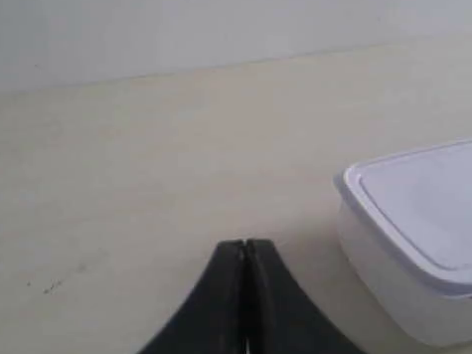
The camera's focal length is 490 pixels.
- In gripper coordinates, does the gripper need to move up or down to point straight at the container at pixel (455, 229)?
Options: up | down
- down
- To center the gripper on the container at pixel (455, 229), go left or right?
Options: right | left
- right
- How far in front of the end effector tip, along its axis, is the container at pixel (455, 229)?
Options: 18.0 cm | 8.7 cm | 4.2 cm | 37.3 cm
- 18.0 cm
